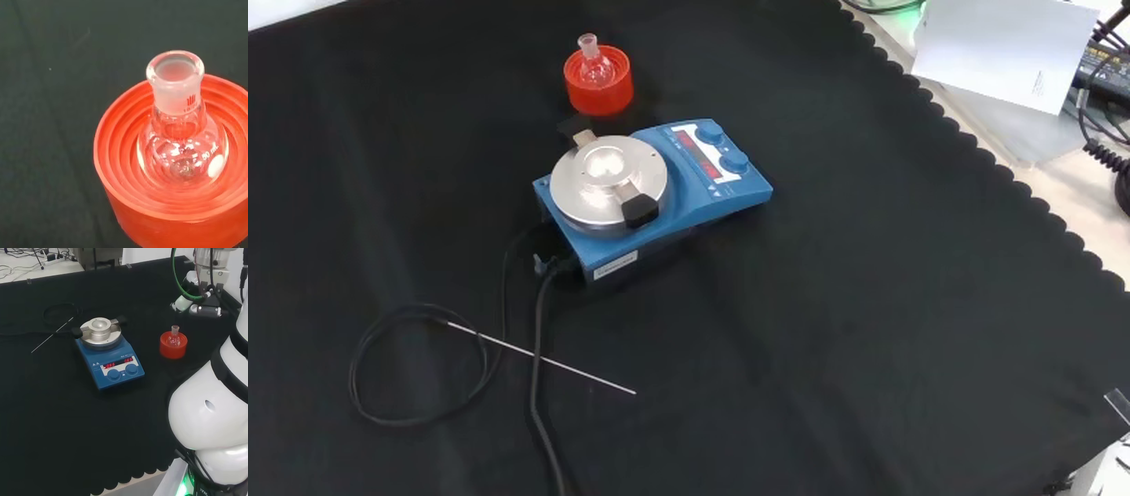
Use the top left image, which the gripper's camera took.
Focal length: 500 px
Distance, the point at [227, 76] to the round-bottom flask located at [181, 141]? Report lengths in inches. About 4.6 inches, straight-line.
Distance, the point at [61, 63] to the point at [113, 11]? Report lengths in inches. About 2.6 inches, straight-line.
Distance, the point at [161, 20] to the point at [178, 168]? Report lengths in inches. About 6.9 inches, straight-line.
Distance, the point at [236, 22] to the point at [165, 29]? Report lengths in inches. About 2.2 inches, straight-line.
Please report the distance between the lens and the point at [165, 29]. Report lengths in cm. Approximately 38.6 centimeters.
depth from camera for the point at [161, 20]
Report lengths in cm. Around 39.3 centimeters.
